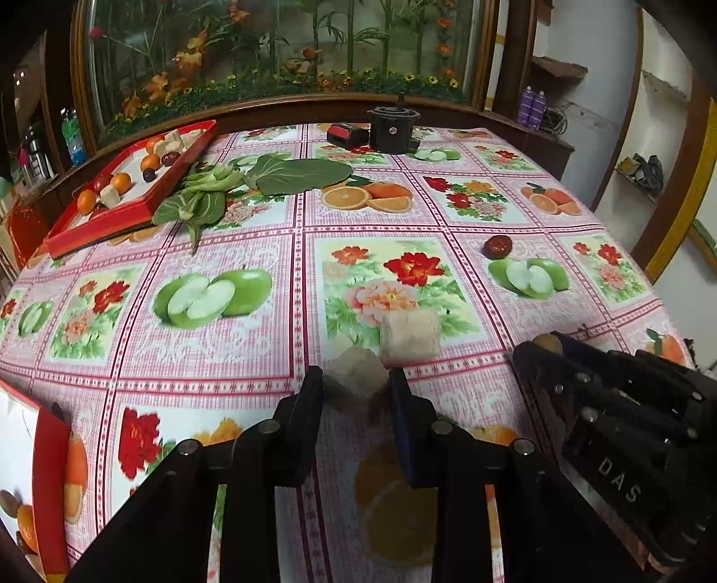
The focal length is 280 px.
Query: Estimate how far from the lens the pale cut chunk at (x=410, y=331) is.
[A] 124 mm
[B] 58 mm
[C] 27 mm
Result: A
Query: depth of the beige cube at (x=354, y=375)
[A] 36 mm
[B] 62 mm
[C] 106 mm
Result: C
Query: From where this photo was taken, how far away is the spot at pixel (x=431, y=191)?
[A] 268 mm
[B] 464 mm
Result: A
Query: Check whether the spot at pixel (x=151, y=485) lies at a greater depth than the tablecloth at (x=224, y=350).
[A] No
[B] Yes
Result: A
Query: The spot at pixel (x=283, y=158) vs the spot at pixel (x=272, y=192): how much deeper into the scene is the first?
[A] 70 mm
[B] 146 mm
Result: A
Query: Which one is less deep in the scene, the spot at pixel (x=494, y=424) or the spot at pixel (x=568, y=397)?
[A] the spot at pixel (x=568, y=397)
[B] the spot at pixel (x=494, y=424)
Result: A
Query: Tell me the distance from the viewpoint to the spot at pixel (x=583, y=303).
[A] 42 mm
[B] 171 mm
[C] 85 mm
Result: B
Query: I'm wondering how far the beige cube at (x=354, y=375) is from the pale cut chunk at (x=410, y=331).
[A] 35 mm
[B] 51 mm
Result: A
